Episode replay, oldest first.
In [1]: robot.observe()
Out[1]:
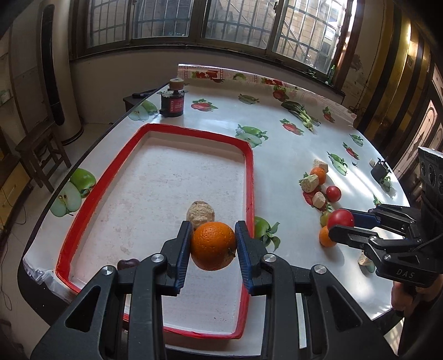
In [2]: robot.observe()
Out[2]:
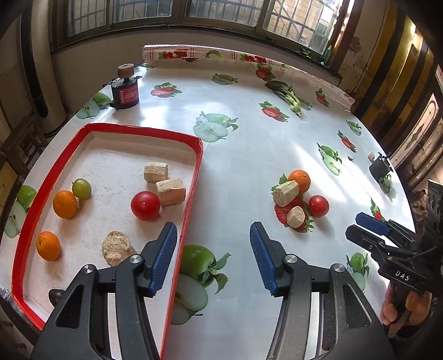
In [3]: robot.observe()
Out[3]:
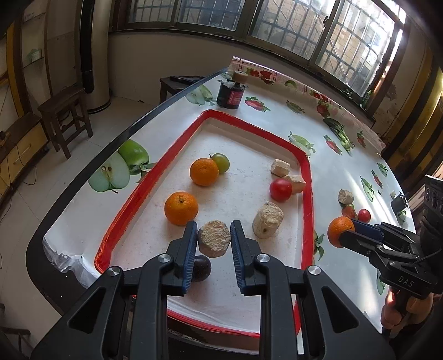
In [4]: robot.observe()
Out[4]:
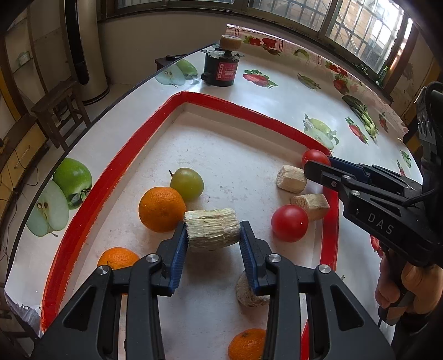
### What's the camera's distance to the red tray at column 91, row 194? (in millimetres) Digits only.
108

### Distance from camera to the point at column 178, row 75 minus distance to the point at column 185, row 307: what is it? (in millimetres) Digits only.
143

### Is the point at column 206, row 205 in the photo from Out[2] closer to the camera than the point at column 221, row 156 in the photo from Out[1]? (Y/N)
Y

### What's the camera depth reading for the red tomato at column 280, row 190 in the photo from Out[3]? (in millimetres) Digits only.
218

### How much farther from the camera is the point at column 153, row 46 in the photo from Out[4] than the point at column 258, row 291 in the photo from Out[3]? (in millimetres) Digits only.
1039

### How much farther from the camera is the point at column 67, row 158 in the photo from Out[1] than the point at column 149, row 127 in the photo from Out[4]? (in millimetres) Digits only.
950

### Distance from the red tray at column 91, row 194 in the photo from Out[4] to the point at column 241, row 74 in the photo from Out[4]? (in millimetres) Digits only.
346

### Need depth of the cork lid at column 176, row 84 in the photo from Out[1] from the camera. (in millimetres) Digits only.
335

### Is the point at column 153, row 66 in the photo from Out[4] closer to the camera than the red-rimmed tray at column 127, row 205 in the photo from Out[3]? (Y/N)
N

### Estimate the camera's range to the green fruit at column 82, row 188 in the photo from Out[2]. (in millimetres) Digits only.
165

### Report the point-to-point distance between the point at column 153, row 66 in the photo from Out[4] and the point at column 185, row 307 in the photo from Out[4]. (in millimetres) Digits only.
1783

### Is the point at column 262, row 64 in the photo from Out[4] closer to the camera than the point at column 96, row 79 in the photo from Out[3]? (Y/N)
Y

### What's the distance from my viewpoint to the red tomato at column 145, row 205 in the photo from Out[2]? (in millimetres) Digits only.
163

